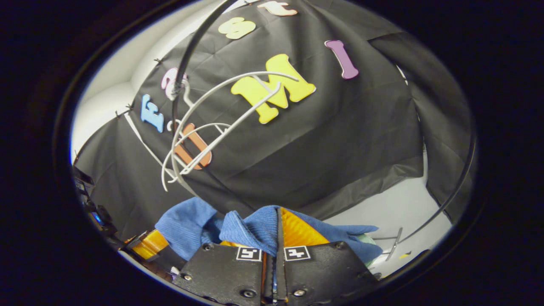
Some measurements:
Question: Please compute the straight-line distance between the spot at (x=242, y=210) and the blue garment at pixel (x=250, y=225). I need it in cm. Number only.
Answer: 85.3

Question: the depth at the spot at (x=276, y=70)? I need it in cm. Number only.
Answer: 52.6

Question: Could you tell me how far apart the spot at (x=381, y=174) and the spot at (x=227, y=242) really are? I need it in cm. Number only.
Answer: 129.0

